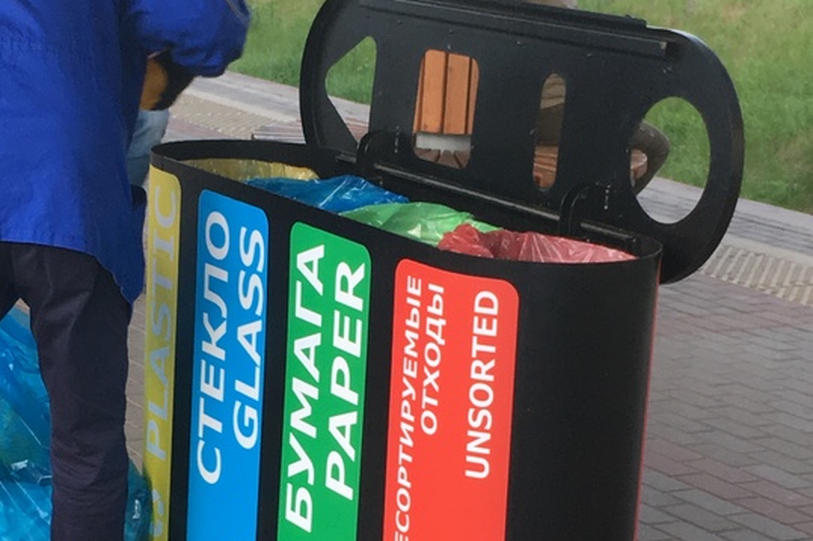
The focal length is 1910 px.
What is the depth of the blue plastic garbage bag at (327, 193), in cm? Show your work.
Edge pixels: (247, 180), (407, 202)
Actual span ≈ 36.3 cm
Span in the image = √((407 - 247)² + (202 - 180)²) = 162 px
Depth = focal length · actual span / span in the image = 1910 · 36.3 / 162 = 428.0 cm
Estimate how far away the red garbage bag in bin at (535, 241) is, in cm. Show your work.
Edge pixels: (442, 236), (633, 258)
Actual span ≈ 38.3 cm
Span in the image = √((633 - 442)² + (258 - 236)²) = 192 px
Depth = focal length · actual span / span in the image = 1910 · 38.3 / 192 = 381.0 cm
